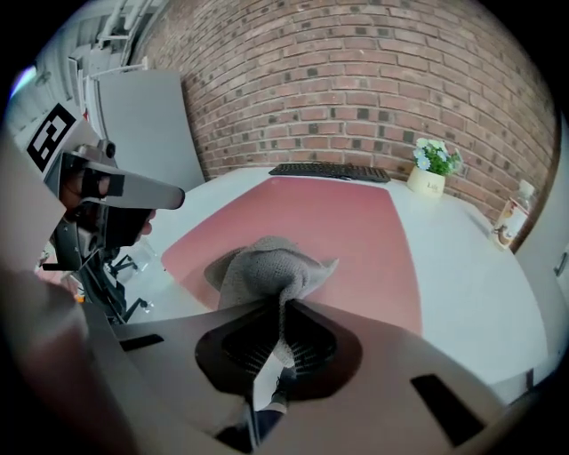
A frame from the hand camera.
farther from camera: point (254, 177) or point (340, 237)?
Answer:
My answer is point (254, 177).
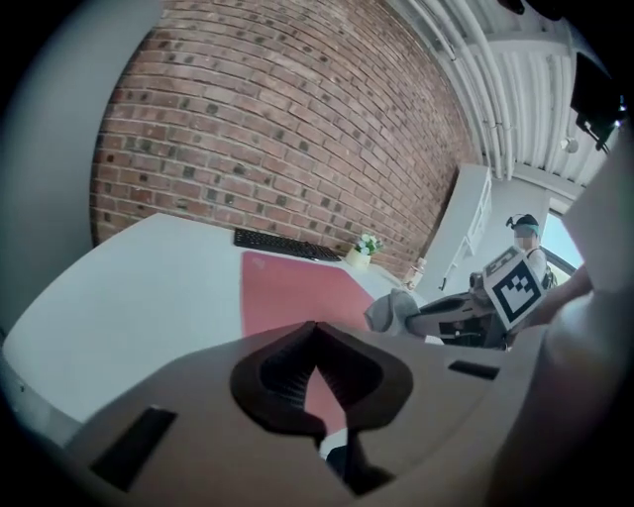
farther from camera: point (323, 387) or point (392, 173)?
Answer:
My answer is point (392, 173).
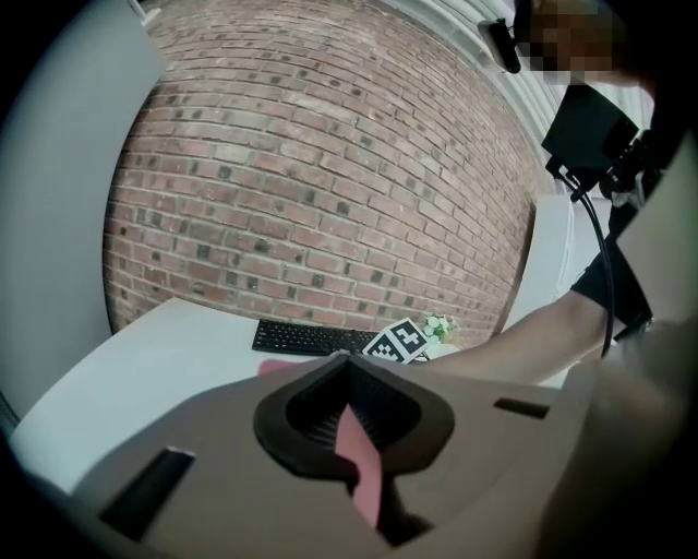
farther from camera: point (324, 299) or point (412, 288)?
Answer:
My answer is point (412, 288).
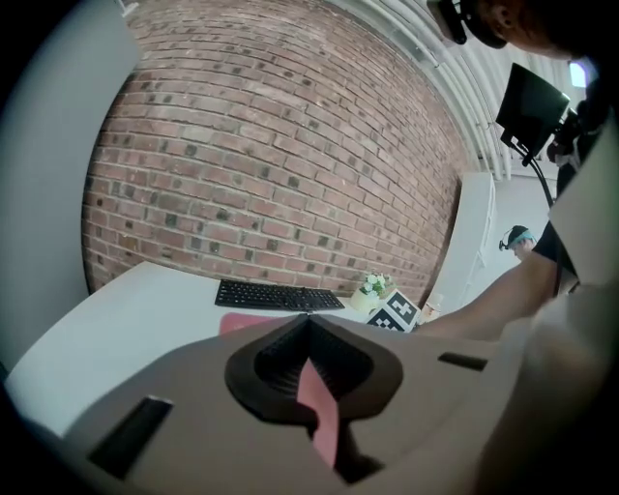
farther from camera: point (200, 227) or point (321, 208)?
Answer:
My answer is point (321, 208).
